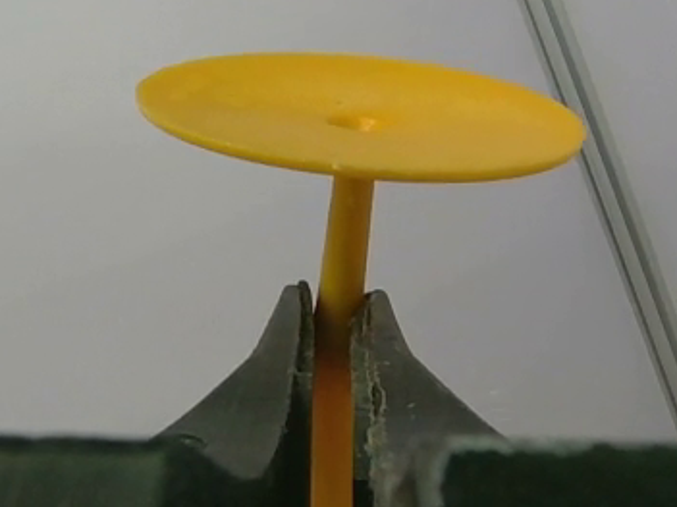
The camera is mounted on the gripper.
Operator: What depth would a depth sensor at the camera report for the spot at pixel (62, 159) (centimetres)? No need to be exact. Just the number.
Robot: 68
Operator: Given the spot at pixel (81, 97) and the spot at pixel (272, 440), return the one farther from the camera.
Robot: spot at pixel (81, 97)
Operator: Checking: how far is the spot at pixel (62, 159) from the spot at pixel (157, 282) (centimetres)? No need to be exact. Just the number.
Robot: 14
